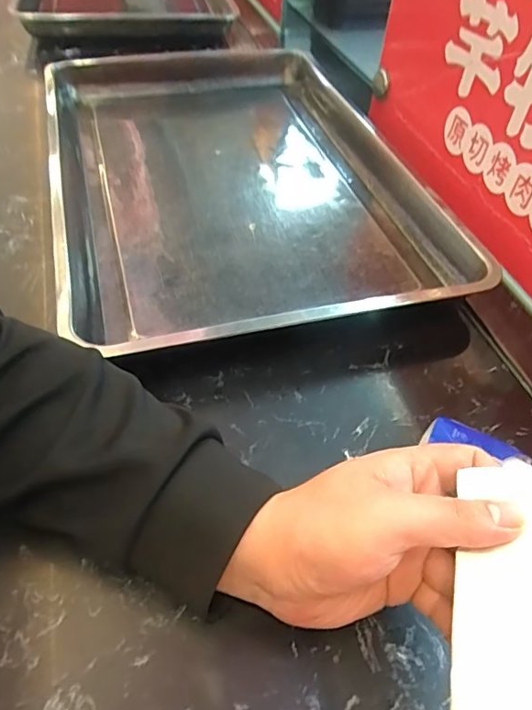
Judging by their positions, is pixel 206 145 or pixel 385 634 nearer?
pixel 385 634

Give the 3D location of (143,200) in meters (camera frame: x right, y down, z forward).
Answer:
(-0.135, -0.170, 0.567)

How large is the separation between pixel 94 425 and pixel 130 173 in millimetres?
401

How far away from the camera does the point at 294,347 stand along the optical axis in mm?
442

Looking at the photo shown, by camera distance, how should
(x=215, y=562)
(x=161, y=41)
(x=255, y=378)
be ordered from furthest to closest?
(x=161, y=41)
(x=255, y=378)
(x=215, y=562)

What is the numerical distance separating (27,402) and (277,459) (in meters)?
0.174

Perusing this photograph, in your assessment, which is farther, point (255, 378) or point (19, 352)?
point (255, 378)

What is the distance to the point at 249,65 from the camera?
2.349 ft

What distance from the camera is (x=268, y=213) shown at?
57.3cm

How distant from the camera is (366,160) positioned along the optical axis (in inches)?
23.80

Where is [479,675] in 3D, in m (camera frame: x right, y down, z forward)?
(0.096, 0.144, 0.231)

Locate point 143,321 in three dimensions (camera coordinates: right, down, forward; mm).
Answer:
(-109, -30, 460)

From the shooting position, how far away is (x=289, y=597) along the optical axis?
0.843 feet

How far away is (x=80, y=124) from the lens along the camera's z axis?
0.653 meters

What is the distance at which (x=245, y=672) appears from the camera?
0.290 metres

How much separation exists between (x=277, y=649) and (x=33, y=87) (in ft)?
2.432

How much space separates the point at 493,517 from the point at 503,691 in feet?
0.241

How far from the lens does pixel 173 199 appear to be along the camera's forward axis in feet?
1.908

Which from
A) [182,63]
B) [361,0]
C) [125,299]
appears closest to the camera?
[125,299]

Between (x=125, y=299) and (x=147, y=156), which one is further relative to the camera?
(x=147, y=156)

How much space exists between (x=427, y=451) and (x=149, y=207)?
0.414 meters

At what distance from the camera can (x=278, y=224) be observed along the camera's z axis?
56.0 cm

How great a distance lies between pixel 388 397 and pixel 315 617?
20.0cm
